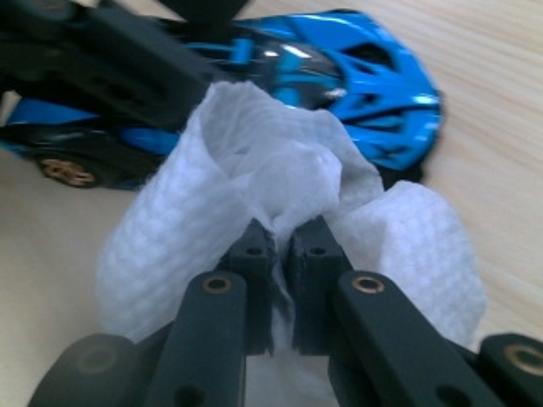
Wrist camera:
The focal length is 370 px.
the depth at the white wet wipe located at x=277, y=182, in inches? 3.1
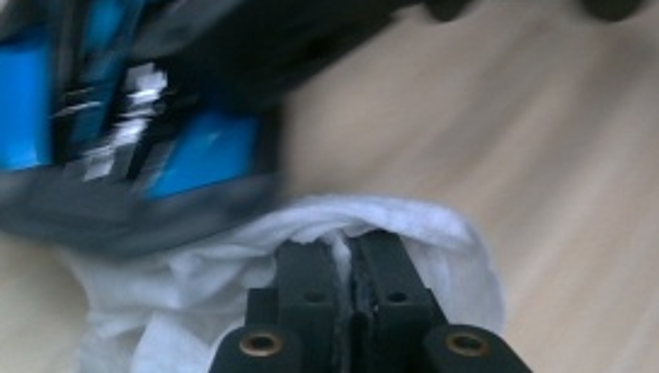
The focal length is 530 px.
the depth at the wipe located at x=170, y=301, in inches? 3.5
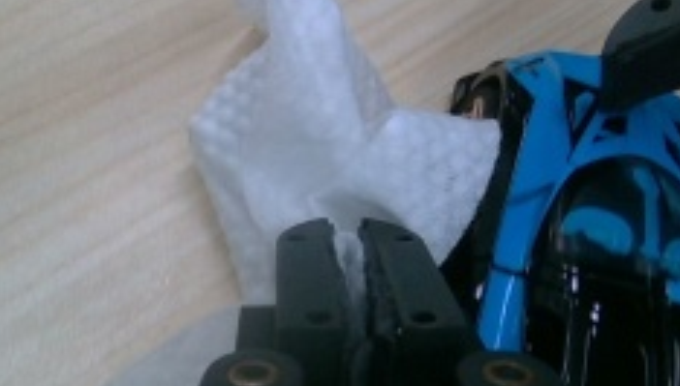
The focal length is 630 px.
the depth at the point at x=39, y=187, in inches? 4.5
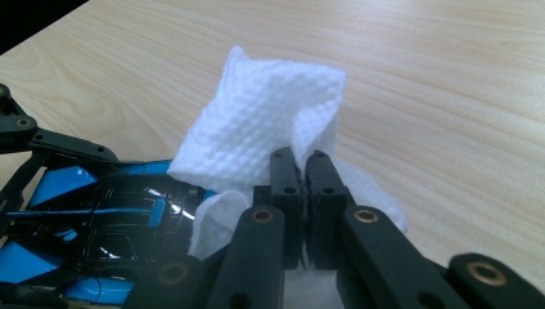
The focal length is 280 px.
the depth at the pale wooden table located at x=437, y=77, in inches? 6.3
